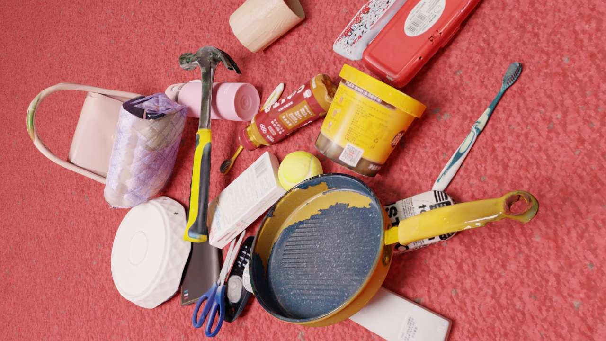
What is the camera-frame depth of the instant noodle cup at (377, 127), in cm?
57.1
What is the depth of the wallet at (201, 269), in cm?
74.6
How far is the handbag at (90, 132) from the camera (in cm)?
83.0
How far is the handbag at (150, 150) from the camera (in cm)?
76.8
